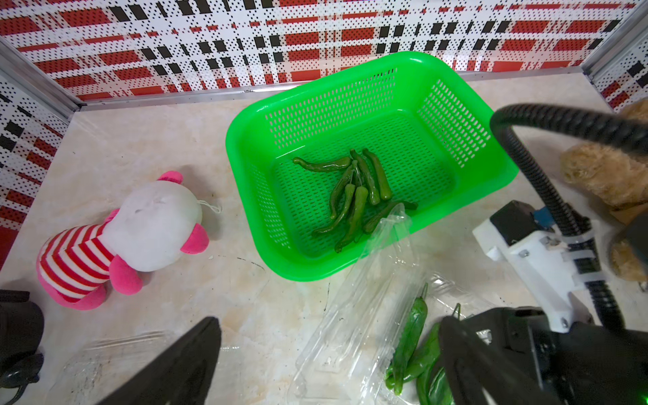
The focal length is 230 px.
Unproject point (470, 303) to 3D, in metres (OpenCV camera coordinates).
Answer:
(0.205, 0.139, 0.326)

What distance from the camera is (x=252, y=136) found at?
361mm

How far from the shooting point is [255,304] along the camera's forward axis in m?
0.328

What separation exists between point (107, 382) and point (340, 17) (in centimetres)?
65.4

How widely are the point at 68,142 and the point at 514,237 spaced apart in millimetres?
729

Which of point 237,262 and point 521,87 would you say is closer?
point 237,262

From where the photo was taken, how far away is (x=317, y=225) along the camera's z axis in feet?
1.219

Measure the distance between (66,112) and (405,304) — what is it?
0.766 metres

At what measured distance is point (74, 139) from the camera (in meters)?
0.451

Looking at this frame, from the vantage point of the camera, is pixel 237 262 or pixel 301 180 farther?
pixel 301 180

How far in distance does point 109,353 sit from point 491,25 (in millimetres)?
853

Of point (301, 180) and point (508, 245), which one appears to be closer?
point (508, 245)

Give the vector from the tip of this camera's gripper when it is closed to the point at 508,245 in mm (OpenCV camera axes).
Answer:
(150, -15, 93)

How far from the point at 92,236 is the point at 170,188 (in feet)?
0.342

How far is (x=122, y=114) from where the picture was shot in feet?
1.561

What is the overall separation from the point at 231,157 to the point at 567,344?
1.191 ft

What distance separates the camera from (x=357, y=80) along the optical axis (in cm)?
38.7

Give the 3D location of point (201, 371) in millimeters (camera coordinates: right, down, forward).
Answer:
(-47, 59, 84)

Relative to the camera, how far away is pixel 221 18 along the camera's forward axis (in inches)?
16.47

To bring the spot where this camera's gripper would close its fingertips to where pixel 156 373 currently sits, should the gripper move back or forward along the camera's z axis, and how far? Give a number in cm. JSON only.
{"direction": "back", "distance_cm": 3.0}

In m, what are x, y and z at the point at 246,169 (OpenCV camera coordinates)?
(-0.112, -0.040, 0.318)

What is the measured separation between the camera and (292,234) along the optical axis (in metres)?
0.365

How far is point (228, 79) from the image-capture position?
1.724ft

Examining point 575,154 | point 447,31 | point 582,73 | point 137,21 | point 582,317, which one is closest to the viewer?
point 582,317

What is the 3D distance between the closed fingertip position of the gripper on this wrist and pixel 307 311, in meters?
0.251

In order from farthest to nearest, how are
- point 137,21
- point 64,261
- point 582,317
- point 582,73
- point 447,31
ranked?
point 582,73 → point 447,31 → point 137,21 → point 64,261 → point 582,317

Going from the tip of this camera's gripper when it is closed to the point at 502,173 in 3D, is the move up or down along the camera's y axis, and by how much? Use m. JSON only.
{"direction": "up", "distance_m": 0.084}
